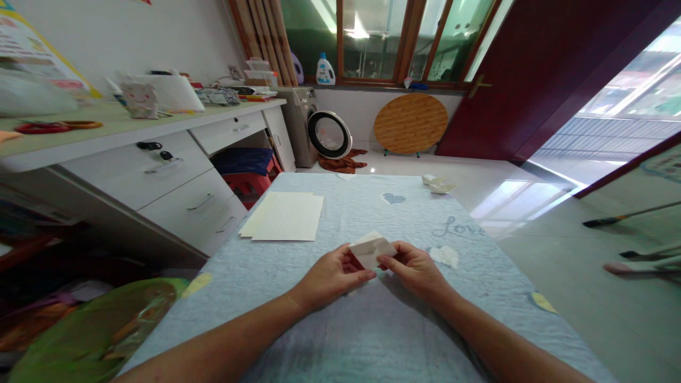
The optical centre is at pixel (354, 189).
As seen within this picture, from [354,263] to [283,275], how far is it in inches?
5.17

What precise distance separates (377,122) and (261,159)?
147.1 centimetres

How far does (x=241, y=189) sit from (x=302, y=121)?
875 mm

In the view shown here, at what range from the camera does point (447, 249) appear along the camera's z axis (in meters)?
0.363

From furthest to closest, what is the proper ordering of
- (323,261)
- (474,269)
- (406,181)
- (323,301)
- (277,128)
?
(277,128) → (406,181) → (474,269) → (323,261) → (323,301)

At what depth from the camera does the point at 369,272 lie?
0.259 meters

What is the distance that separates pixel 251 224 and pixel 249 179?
62.2 centimetres

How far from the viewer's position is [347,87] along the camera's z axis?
65.41 inches

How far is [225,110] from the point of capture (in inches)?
26.76

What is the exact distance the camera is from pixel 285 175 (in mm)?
618

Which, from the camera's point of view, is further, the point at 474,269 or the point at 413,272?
the point at 474,269

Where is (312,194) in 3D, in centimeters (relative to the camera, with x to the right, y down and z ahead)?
(-13.2, 2.1, 51.4)

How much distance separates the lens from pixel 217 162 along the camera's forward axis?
82.7 cm

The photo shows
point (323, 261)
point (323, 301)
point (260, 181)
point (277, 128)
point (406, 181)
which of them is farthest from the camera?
point (277, 128)

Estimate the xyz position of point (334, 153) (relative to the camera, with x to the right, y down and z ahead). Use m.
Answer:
(-0.173, -0.413, 1.437)

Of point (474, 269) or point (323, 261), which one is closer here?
point (323, 261)

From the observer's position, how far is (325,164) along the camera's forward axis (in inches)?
68.59

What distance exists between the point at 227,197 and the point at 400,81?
6.847 feet

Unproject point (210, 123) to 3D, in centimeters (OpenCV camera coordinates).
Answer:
(-53.2, -32.0, 60.7)

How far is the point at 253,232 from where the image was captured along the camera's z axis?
371 millimetres

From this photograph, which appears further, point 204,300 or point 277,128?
point 277,128

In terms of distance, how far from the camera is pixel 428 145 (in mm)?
2076

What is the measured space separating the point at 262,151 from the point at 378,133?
54.80 inches
